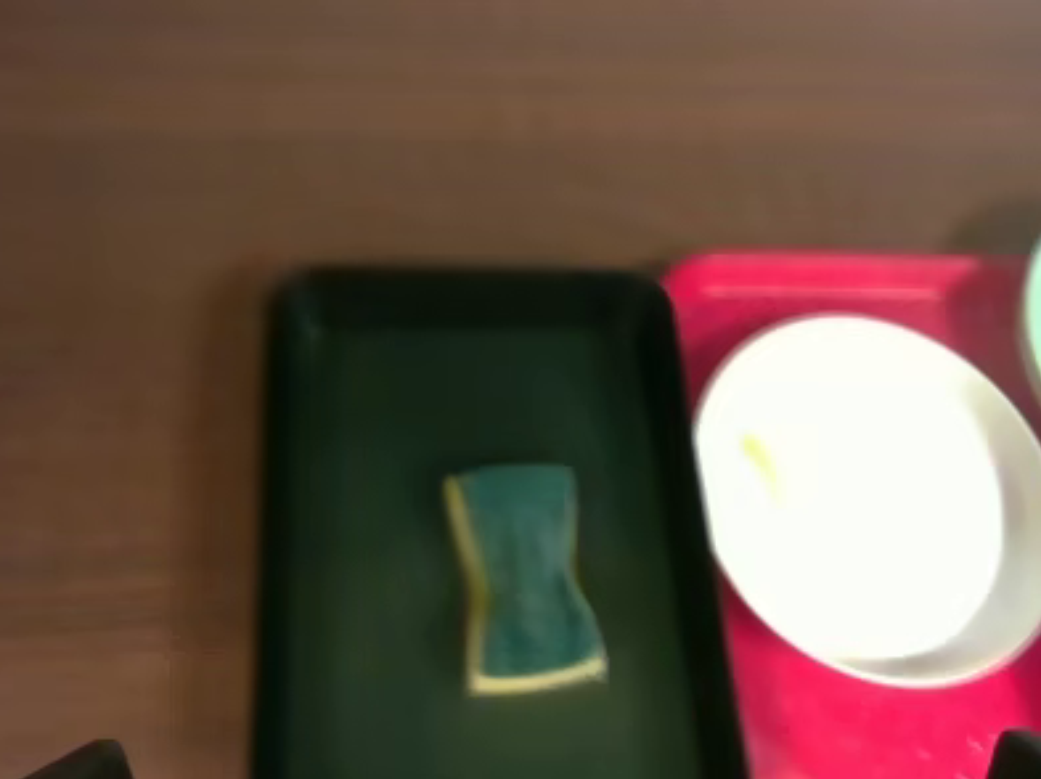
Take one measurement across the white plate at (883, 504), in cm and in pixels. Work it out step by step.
Actual size ≈ 18.8 cm
Edges: (852, 315), (914, 686)
Size in the image = √((914 − 852)² + (686 − 315)²) = 376 px
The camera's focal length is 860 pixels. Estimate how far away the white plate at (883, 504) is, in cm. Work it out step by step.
Depth = focal length × actual size ÷ size in the image = 860 × 18.8 ÷ 376 = 43.0 cm
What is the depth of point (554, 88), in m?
0.511
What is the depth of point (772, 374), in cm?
43.8
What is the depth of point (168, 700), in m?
0.344
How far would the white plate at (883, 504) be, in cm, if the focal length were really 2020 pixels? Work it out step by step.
Depth = focal length × actual size ÷ size in the image = 2020 × 18.8 ÷ 376 = 101.0 cm
